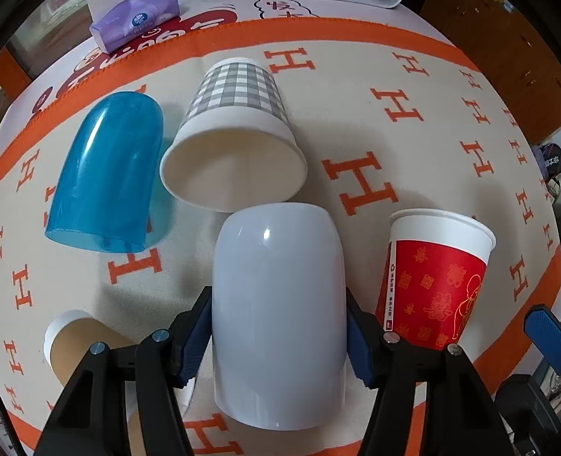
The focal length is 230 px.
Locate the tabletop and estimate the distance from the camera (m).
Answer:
[442, 138], 0.176 m

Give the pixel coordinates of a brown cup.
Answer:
(81, 339)

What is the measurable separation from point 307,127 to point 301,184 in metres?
0.072

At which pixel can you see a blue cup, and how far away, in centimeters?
(107, 171), 9.2 centimeters

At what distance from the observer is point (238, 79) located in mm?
99

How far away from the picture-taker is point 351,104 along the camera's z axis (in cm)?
17.4

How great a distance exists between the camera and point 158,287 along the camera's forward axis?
5.04 inches

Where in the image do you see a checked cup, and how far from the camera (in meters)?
(233, 138), 0.088 meters

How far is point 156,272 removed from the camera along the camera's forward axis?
0.130 m

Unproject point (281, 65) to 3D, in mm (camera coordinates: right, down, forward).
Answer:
(3, -159, 183)

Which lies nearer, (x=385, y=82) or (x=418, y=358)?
(x=418, y=358)

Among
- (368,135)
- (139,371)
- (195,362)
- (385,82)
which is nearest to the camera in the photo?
(139,371)

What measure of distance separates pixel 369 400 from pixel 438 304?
92 millimetres

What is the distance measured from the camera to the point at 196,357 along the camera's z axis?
75 millimetres

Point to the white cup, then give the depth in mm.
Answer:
(280,309), 77 mm

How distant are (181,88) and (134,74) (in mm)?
87

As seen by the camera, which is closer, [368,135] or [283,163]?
[283,163]

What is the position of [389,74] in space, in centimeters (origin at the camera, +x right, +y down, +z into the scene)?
(12.5, -17.4, 19.4)

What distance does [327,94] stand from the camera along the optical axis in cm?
17.5

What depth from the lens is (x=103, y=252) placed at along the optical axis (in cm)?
13.0

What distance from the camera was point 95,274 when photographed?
4.93 inches

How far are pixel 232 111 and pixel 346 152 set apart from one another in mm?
104
